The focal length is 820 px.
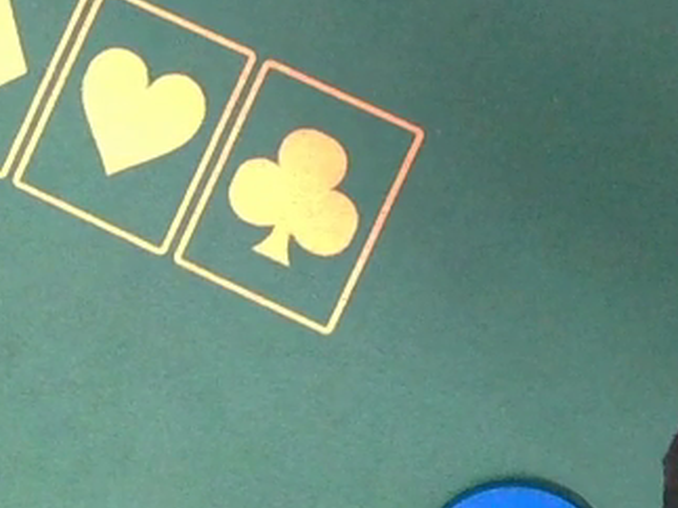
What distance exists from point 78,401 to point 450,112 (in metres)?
0.118

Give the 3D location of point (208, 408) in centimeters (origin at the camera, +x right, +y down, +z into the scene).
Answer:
(-3.3, 3.8, 20.7)

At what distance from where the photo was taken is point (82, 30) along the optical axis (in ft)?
0.648

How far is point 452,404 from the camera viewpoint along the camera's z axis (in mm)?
208

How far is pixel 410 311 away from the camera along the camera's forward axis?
20.6cm

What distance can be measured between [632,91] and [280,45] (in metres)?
0.087

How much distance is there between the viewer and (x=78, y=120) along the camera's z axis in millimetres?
200

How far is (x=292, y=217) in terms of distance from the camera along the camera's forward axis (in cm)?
20.3

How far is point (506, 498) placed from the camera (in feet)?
0.678

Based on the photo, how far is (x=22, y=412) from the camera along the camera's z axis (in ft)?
0.676

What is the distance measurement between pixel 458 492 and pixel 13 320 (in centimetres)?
11.9

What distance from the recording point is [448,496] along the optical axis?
0.210m

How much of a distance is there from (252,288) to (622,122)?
0.325 feet

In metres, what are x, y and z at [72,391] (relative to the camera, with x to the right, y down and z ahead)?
(-0.067, 0.035, 0.206)

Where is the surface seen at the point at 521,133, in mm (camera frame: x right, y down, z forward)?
(44, -30, 203)

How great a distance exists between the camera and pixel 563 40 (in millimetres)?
201

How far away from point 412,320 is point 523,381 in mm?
31
